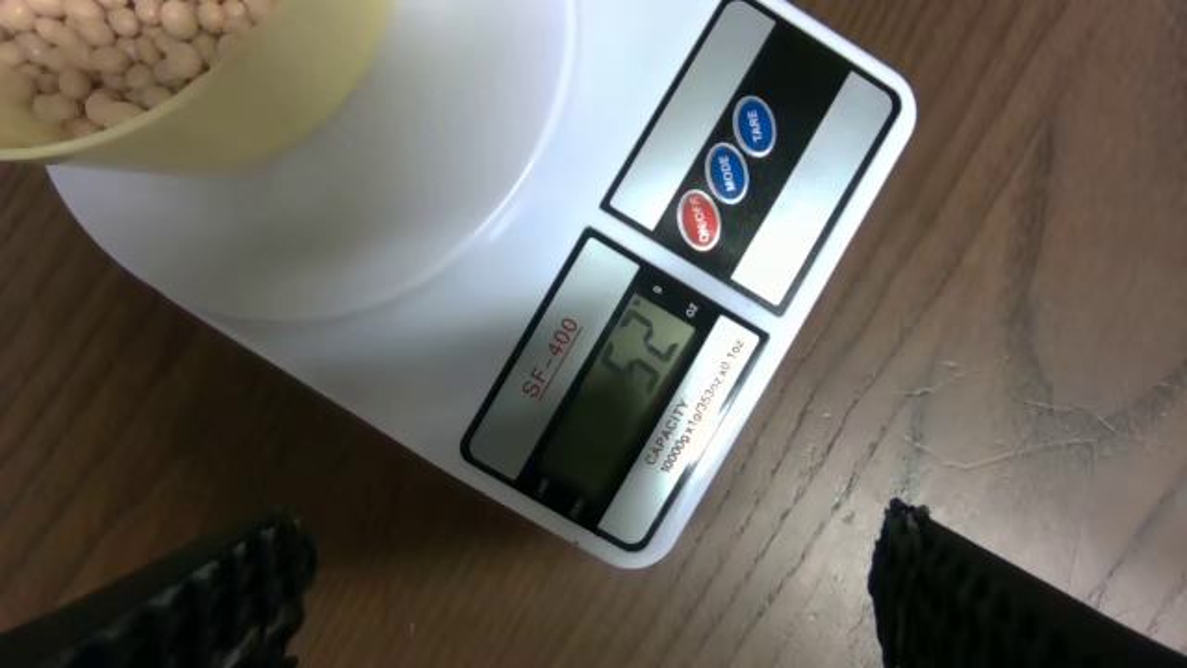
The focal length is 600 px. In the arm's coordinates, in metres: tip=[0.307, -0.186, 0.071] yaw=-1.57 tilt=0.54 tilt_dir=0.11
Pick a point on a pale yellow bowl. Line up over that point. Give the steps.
Pale yellow bowl: at (279, 86)
Going straight down, the gripper lands at: (609, 484)
Error right in the picture: about -0.063 m
Error up in the picture: about 0.083 m
Picture right, in the arm's axes = (cos(yaw), sin(yaw)) = (cos(-1.57), sin(-1.57)) = (0.001, -1.000)
Picture up, in the arm's axes = (-sin(yaw), cos(yaw)) = (1.000, 0.001)
Move = error right * picture right + error up * picture up = -0.063 * (0.001, -1.000) + 0.083 * (1.000, 0.001) = (0.083, 0.063) m
Target = tip + move = (0.307, -0.186) + (0.083, 0.063) = (0.390, -0.123) m
Length of the move = sqrt(0.083^2 + 0.063^2) = 0.104 m
Lined up before moving (within 0.02 m)? 0.104 >= 0.02, so no
